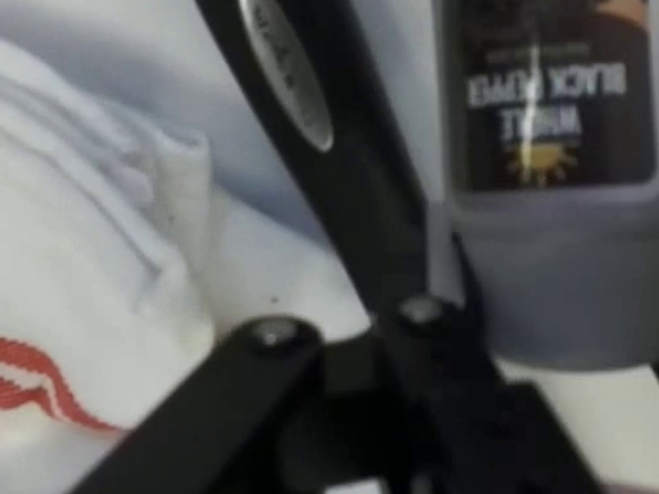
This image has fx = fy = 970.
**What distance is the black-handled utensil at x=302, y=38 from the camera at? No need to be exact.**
approx. 0.20 meters

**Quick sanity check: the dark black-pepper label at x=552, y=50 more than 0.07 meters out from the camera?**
yes

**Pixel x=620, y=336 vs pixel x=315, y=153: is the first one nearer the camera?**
yes

